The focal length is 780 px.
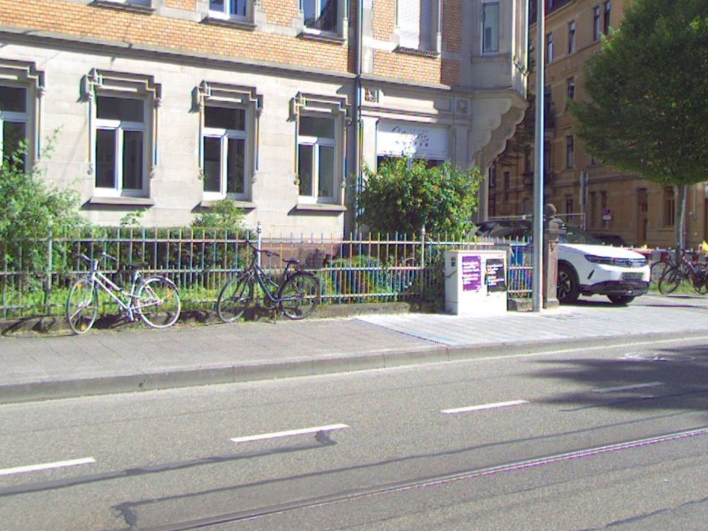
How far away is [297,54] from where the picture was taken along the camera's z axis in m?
18.4

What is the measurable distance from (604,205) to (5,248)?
3814cm

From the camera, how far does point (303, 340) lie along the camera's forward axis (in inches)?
375

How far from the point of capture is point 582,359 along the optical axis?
9.50 m

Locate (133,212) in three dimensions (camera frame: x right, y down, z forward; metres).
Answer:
(-4.77, -1.11, 16.45)

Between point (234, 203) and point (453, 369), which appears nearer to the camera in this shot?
point (453, 369)

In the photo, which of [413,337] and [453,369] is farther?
[413,337]

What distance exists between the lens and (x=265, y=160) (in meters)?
18.2

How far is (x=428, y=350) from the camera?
9.97 metres

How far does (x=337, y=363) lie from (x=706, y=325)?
7.29 metres

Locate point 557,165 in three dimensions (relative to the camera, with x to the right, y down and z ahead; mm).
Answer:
(13123, -6263, 51173)

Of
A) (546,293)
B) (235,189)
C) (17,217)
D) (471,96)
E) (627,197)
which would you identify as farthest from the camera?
(627,197)

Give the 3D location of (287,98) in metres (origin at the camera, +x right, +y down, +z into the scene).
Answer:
(-1.62, -3.85, 18.40)

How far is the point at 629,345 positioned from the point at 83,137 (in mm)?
11189

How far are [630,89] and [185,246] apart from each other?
553 inches

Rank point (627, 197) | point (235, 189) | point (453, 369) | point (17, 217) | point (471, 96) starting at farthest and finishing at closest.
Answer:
1. point (627, 197)
2. point (471, 96)
3. point (235, 189)
4. point (17, 217)
5. point (453, 369)

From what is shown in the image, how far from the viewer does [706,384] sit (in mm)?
7790

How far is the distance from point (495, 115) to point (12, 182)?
54.3 feet

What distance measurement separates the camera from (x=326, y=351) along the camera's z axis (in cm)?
914

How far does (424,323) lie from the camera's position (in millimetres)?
11334

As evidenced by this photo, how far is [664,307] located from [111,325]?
10.1 m

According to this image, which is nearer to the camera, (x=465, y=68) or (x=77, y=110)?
(x=77, y=110)

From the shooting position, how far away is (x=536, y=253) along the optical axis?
1481 centimetres
